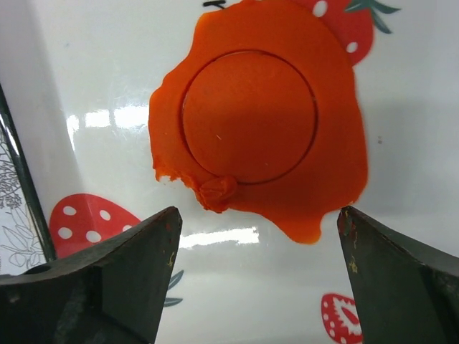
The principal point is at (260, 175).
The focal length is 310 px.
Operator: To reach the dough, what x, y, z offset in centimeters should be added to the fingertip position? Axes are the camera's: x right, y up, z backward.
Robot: (4.3, 2.4, -1.2)
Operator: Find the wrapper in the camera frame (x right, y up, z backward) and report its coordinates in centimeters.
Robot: (-0.6, 2.8, -15.4)
